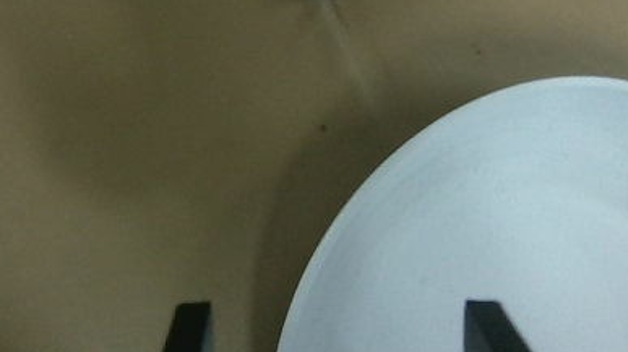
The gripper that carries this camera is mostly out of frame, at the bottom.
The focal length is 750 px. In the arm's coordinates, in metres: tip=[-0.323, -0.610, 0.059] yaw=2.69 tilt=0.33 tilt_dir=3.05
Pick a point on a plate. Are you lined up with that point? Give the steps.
Plate: at (591, 203)
Spot straight below the gripper: (245, 264)
Gap right in the picture ≈ 0.126 m
Gap up in the picture ≈ 0.011 m
Picture right, in the arm's axes = (cos(yaw), sin(yaw)) = (cos(2.69), sin(2.69)) = (-0.900, 0.436)
Picture up, in the arm's axes = (-sin(yaw), cos(yaw)) = (-0.436, -0.900)
Move = gap right × picture right + gap up × picture up = 0.126 × (-0.900, 0.436) + 0.011 × (-0.436, -0.900) = (-0.118, 0.045) m
Target = tip + move = (-0.323, -0.610) + (-0.118, 0.045) = (-0.441, -0.565) m
Length of the move = √((-0.118)² + 0.045²) = 0.126 m
Lined up (within 0.02 m)? 0.126 ≥ 0.02, so no
